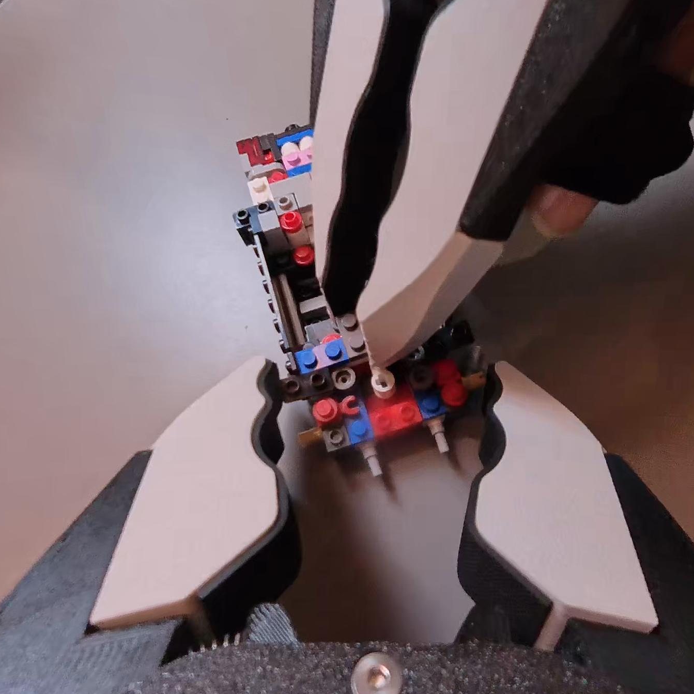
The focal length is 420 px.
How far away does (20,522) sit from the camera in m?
0.151

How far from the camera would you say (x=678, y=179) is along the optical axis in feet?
0.560

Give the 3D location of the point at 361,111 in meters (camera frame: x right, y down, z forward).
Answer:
(0.005, -0.057, 0.110)

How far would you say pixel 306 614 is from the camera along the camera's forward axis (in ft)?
0.402

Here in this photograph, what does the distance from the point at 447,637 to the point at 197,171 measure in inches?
8.61

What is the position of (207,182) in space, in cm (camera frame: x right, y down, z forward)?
(-6.2, -7.4, 21.0)

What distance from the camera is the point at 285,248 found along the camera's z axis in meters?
0.165

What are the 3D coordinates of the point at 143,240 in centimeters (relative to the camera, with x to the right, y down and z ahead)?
(-8.8, -4.5, 20.0)

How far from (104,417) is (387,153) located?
13.7cm

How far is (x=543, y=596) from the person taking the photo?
0.056m

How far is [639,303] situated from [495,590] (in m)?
0.135

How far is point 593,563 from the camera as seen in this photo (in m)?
0.060

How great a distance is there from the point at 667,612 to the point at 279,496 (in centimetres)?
6.4

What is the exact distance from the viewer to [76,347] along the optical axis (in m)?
0.181

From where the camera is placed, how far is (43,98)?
0.253 m

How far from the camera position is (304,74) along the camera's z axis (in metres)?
0.233

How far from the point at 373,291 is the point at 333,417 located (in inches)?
1.62
